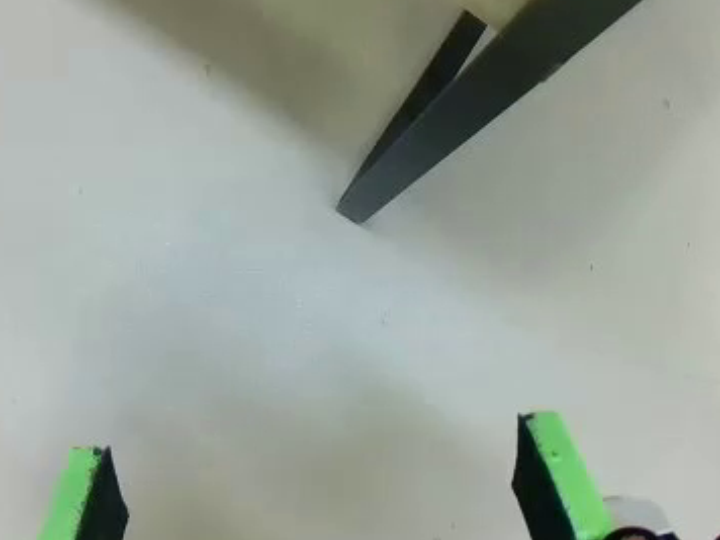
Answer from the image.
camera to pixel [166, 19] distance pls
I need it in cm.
About 25.2 centimeters.
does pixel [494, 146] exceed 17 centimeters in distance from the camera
Yes.
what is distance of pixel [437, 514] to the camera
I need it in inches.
About 10.1 inches.
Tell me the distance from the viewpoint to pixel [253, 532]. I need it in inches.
About 9.5 inches.
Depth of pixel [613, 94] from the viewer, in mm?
About 291 millimeters.
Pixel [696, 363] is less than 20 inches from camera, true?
Yes.
